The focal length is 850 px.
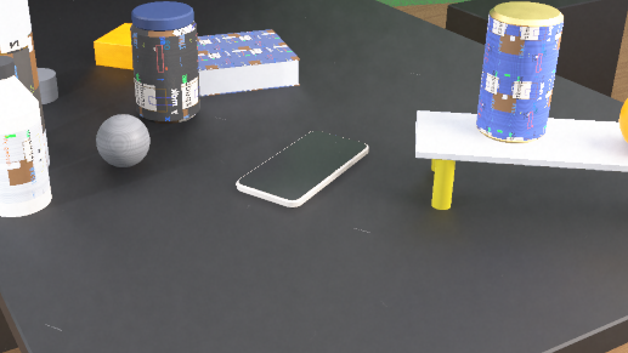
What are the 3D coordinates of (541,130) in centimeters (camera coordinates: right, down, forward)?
(21.5, -4.4, 82.3)

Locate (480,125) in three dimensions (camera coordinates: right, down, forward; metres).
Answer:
(0.161, -0.050, 0.836)

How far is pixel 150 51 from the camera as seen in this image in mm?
953

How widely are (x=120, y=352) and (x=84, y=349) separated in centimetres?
2.8

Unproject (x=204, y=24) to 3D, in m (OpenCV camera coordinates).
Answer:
(-0.174, -0.241, 1.336)

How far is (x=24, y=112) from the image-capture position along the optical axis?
0.767 meters

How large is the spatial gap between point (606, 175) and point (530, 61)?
0.195 m

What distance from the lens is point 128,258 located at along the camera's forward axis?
0.744 m

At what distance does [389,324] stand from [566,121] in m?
0.327

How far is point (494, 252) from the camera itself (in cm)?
76.9

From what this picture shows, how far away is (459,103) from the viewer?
1068 mm

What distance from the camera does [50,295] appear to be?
693 millimetres

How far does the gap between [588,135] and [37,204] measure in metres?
0.541

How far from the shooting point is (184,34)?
95.4 cm

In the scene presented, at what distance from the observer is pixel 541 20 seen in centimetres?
76.8

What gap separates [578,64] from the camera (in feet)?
8.918
